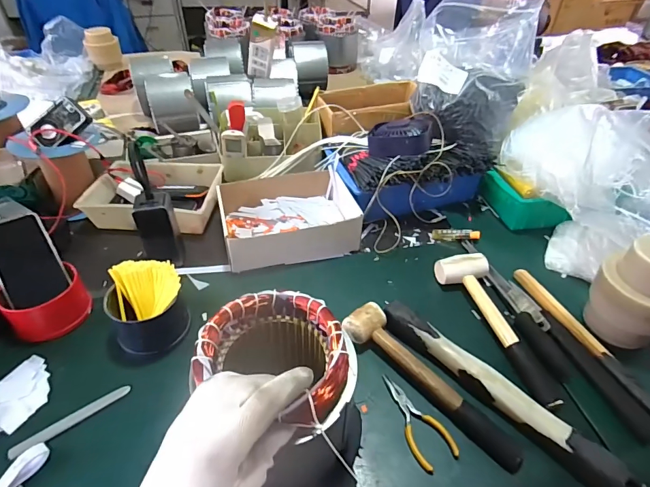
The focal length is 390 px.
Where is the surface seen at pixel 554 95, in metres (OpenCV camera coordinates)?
(0.530, -0.342, 0.892)

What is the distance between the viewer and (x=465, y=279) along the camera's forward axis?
0.63m

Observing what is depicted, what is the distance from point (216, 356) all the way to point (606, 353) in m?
0.52

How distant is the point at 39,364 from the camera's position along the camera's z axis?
0.53 meters

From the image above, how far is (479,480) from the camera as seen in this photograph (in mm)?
431

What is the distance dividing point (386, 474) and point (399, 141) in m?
0.55

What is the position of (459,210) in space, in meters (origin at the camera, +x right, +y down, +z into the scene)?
(0.285, -0.070, 0.821)

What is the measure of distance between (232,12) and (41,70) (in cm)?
69.2

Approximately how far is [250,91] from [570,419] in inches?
35.54

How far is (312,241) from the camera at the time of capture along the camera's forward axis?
0.68 m

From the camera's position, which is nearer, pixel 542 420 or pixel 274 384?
pixel 274 384

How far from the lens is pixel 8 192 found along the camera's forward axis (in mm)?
756

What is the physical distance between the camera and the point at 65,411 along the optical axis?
483 millimetres

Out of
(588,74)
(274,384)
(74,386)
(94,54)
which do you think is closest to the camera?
(274,384)

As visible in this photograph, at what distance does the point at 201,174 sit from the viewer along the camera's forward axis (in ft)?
2.77

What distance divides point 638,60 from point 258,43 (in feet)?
5.37

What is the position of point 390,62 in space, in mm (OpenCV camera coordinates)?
(229, -633, 1352)

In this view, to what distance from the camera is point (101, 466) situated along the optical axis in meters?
0.43

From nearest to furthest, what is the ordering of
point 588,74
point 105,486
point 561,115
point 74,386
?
point 105,486
point 74,386
point 561,115
point 588,74

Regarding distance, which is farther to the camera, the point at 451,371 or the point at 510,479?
the point at 451,371

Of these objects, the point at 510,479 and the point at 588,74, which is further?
the point at 588,74

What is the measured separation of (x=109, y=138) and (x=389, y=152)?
676 mm

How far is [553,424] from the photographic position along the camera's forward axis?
44.9 cm
